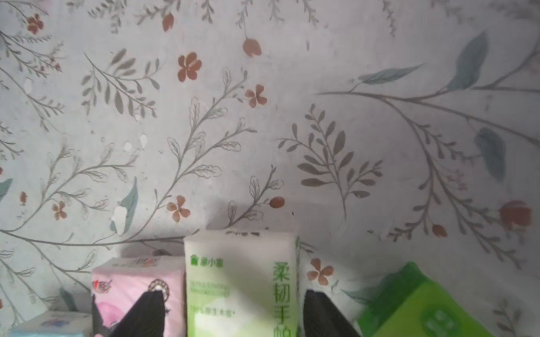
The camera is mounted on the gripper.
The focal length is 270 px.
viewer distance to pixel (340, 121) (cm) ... 14.5
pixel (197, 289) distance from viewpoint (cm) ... 12.1
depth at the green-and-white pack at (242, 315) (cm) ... 11.9
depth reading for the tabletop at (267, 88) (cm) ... 14.9
